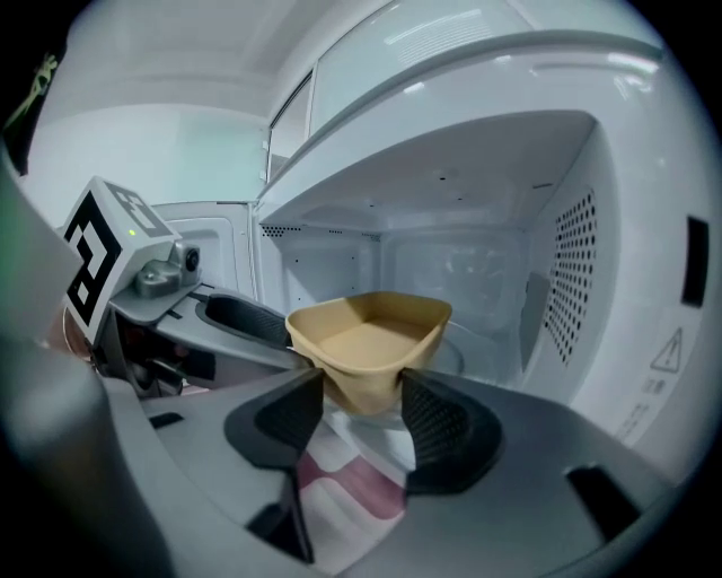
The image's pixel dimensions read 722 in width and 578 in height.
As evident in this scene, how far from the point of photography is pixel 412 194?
167mm

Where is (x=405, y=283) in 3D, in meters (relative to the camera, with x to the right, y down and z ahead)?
(0.099, -0.008, 0.369)

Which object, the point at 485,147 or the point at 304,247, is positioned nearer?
the point at 485,147

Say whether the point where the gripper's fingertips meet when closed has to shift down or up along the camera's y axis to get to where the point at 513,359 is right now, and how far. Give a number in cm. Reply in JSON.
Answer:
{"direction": "down", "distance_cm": 3.3}

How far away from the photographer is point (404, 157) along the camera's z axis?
2.45 inches

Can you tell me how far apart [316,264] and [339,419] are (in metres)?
0.235

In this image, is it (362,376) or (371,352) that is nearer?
(362,376)

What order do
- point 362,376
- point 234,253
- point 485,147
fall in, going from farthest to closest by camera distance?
point 234,253 → point 362,376 → point 485,147

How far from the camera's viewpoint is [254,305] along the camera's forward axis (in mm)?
139

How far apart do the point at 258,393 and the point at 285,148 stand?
213.1 centimetres

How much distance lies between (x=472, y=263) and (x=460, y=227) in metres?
0.066

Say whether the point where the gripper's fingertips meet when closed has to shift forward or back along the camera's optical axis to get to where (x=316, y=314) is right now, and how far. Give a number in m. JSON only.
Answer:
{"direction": "forward", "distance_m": 0.043}

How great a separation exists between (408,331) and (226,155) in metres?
1.991

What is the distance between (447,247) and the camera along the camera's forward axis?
0.292 metres

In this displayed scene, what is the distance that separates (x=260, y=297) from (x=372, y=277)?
0.239 metres

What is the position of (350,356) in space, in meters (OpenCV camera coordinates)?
(-0.009, 0.057, 0.136)

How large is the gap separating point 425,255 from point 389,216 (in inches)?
4.43

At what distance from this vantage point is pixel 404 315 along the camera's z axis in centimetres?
18.6

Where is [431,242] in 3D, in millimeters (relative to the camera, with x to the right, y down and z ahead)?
(137, -88, 311)

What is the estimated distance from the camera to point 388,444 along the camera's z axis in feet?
0.332

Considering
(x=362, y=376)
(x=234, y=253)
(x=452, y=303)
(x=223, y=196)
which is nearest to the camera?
(x=362, y=376)

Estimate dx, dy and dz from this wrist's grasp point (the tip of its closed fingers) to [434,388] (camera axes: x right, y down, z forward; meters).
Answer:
(0.039, -0.009, -0.042)

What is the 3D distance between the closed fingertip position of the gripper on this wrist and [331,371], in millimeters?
18

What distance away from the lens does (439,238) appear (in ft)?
0.977

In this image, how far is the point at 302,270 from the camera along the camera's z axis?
27.6cm

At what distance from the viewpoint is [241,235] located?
0.191m

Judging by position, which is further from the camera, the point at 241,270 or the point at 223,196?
the point at 223,196
